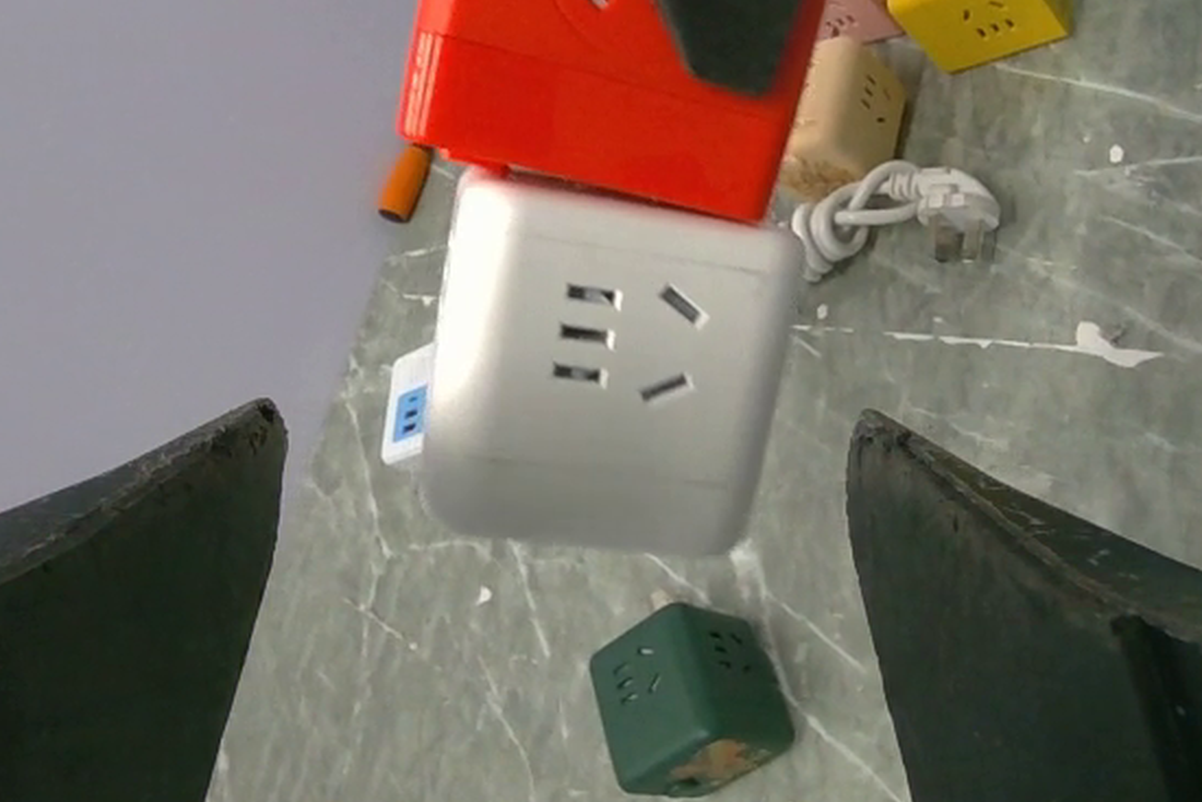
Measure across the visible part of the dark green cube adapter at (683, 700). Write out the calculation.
Real size: about 7.5 cm
Opposite edges: (604, 729), (773, 669)
Apparent size = sqrt((773 - 604)^2 + (729 - 669)^2) = 179 px
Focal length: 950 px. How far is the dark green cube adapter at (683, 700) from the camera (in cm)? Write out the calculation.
Distance from the camera = focal length * real size / apparent size = 950 * 7.5 / 179 = 39.8 cm
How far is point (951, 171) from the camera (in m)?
0.405
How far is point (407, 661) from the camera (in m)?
0.579
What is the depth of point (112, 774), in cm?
9.7
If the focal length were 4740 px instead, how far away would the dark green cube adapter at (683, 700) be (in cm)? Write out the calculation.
Distance from the camera = focal length * real size / apparent size = 4740 * 7.5 / 179 = 198.6 cm
